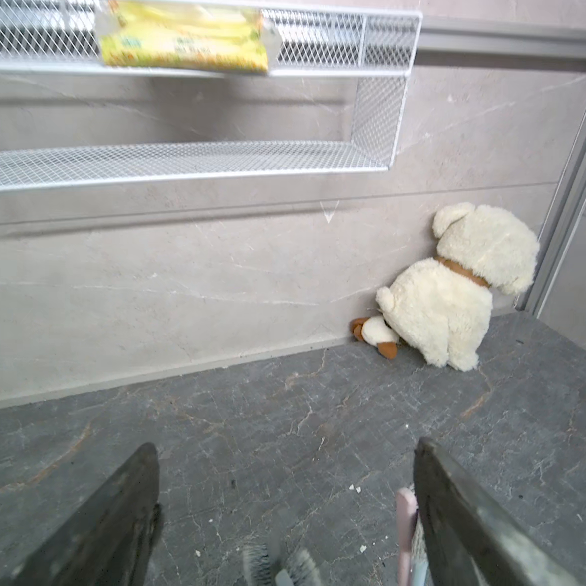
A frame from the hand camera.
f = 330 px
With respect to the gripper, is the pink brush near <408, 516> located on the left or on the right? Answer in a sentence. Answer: In this image, the pink brush near <408, 516> sits on the gripper's right.
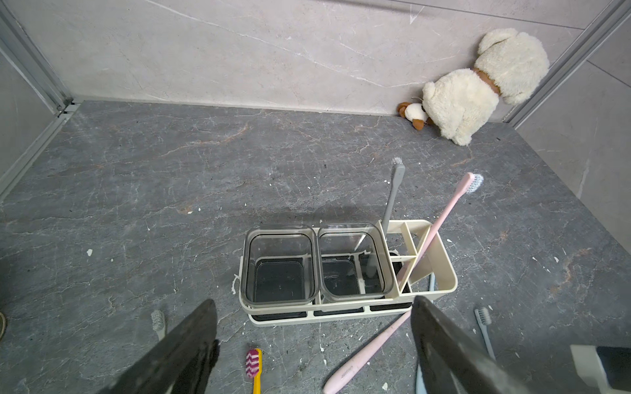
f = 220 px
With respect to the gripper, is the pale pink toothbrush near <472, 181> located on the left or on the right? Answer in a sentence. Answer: In this image, the pale pink toothbrush near <472, 181> sits on the gripper's right.
